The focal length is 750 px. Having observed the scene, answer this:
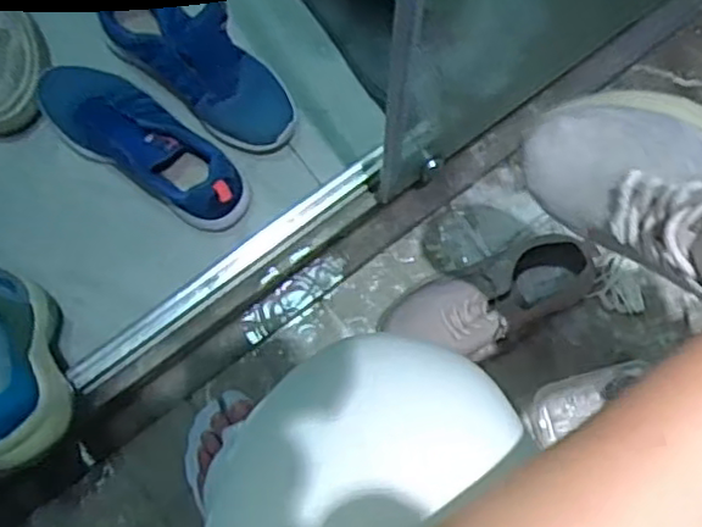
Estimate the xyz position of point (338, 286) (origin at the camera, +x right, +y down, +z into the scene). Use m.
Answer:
(-0.015, 0.027, 0.896)

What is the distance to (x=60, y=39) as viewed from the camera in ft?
3.118

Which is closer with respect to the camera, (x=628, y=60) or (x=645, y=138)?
(x=645, y=138)

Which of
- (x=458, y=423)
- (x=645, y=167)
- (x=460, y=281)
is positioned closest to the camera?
(x=458, y=423)

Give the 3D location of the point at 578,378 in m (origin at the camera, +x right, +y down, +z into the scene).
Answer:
(0.253, 0.128, 0.830)

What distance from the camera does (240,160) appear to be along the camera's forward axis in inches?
34.56

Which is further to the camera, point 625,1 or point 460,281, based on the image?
point 625,1

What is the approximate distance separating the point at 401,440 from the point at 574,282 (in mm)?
554

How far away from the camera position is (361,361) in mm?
357

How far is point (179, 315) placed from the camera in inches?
32.30

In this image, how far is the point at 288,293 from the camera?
2.922 ft

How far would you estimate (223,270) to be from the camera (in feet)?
2.710

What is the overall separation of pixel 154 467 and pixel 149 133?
0.361m

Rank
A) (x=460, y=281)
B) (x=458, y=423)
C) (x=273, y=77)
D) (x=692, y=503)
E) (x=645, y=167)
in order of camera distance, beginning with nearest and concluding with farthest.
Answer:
1. (x=692, y=503)
2. (x=458, y=423)
3. (x=645, y=167)
4. (x=460, y=281)
5. (x=273, y=77)

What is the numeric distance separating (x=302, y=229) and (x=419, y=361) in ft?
1.701

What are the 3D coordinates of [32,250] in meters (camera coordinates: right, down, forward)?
(-0.361, -0.014, 0.868)

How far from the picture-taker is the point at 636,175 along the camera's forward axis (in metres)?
0.409

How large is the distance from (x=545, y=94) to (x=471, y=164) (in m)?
0.129

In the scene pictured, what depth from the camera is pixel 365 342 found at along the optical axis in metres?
0.372

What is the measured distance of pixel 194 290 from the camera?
811mm

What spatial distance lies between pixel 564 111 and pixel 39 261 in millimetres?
638

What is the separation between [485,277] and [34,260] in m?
0.503

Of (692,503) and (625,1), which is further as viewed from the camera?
(625,1)
